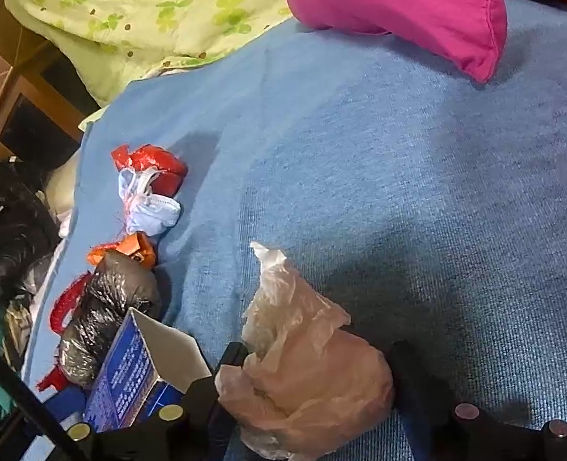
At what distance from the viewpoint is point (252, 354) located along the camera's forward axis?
103 mm

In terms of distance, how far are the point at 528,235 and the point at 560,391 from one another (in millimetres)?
63

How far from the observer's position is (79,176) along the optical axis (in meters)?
0.62

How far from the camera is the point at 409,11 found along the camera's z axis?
0.17 metres

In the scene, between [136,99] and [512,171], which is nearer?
[512,171]

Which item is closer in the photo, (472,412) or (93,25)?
(472,412)

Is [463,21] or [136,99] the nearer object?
[463,21]

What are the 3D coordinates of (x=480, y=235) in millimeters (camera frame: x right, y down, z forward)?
(81, 1, 118)

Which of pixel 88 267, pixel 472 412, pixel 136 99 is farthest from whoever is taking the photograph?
pixel 136 99

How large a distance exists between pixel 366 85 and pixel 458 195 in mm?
120

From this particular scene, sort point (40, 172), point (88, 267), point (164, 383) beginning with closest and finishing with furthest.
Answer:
1. point (164, 383)
2. point (88, 267)
3. point (40, 172)

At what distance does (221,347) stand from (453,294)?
0.373 feet

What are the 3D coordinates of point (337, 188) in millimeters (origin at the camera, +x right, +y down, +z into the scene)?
(29, -23, 176)

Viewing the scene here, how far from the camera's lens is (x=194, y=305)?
19.0 cm

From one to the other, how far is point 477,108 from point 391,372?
153mm

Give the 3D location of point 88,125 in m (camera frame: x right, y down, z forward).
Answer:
(-0.470, -0.260, 0.663)

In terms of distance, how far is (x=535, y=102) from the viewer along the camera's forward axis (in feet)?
0.44

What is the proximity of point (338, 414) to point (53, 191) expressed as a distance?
0.96 meters

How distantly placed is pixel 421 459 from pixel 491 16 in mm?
224

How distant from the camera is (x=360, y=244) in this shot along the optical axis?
14.8cm

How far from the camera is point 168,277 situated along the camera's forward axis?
8.90 inches

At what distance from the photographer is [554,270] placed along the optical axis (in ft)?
0.30

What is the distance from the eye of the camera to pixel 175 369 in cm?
13.3
